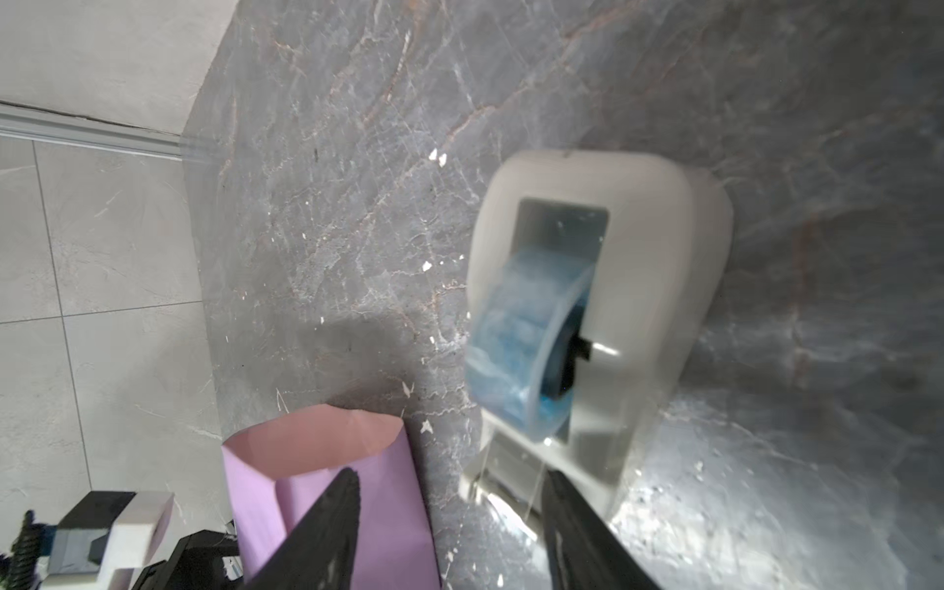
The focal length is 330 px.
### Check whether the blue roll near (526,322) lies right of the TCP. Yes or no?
yes

